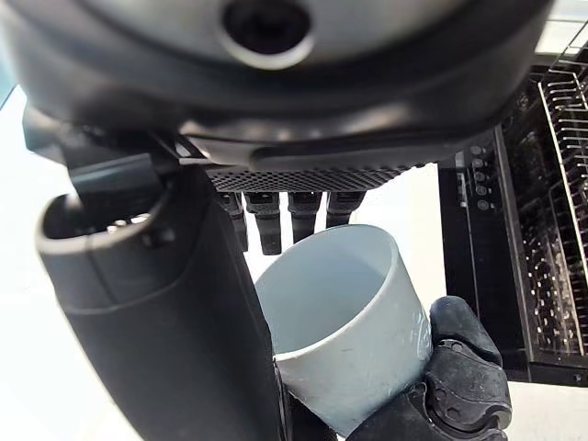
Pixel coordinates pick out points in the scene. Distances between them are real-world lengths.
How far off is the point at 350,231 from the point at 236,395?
3.51 inches

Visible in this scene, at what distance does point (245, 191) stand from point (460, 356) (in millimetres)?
108

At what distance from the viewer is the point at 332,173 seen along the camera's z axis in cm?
8.0

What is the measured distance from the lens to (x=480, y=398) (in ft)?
0.34

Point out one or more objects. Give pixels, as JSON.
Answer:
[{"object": "cup", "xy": [344, 322]}]

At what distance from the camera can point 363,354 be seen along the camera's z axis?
103 mm

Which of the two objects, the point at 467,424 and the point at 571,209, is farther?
the point at 571,209

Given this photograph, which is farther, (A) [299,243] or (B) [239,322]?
(A) [299,243]

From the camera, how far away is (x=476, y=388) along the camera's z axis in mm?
106

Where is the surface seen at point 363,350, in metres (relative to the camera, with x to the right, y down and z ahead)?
(0.026, 0.043, 0.102)

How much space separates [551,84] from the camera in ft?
1.55

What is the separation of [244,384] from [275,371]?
23 mm

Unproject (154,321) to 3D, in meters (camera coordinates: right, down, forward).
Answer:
(-0.026, 0.017, 0.053)

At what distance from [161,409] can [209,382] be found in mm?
11

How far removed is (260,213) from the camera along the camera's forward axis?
13.9 centimetres

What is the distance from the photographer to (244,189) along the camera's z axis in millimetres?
95

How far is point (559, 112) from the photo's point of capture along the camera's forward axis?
0.46m

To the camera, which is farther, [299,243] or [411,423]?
[299,243]
